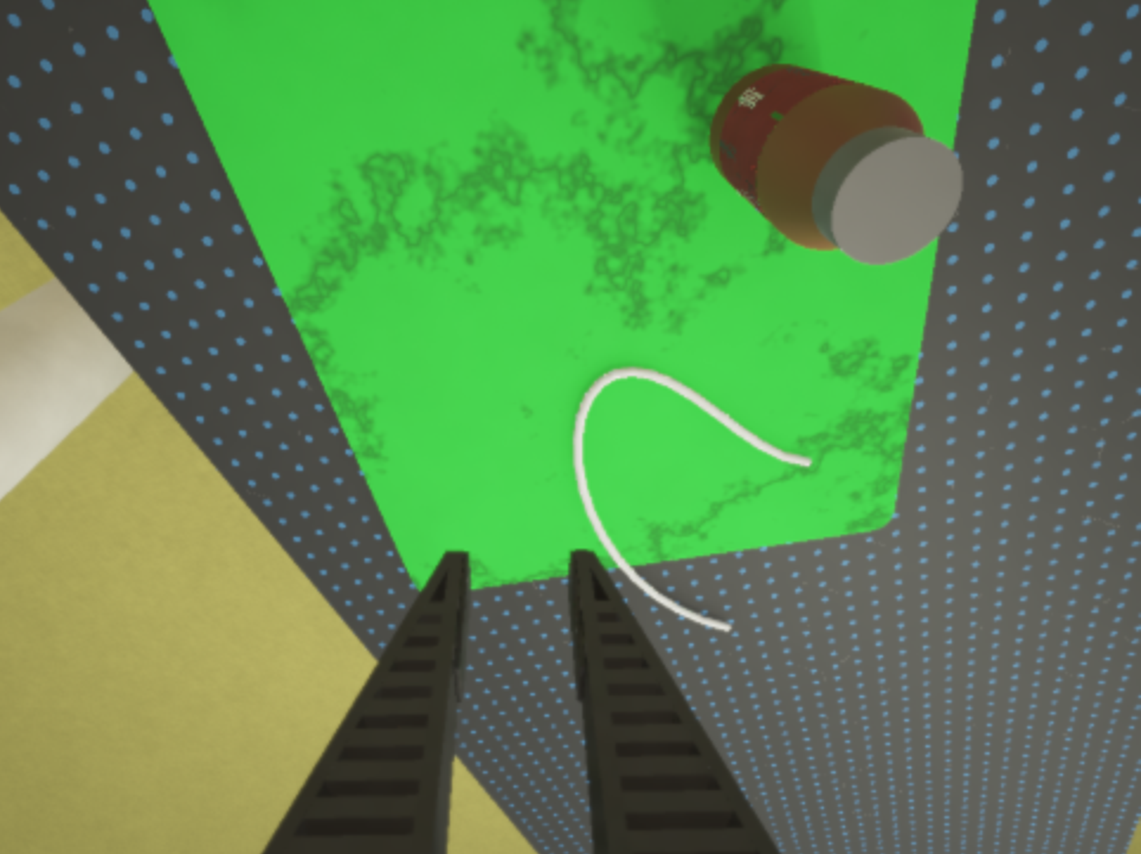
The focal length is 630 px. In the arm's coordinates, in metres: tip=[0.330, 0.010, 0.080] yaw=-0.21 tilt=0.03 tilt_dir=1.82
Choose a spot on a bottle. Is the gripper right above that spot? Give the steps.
Bottle: at (834, 164)
Spot straight below the gripper: (522, 322)
Offset right in the picture ≈ 0.077 m
Offset up in the picture ≈ 0.085 m
Picture right, in the arm's axes = (cos(yaw), sin(yaw)) = (cos(-0.21), sin(-0.21)) = (0.978, -0.208)
Picture up, in the arm's axes = (-sin(yaw), cos(yaw)) = (0.208, 0.978)
Move = offset right · picture right + offset up · picture up = 0.077 · (0.978, -0.208) + 0.085 · (0.208, 0.978) = (0.093, 0.067) m
New position = tip + move = (0.330, 0.010) + (0.093, 0.067) = (0.423, 0.077) m
Length of the move = √(0.093² + 0.067²) = 0.115 m
Lined up (within 0.02 m)? 0.115 ≥ 0.02, so no
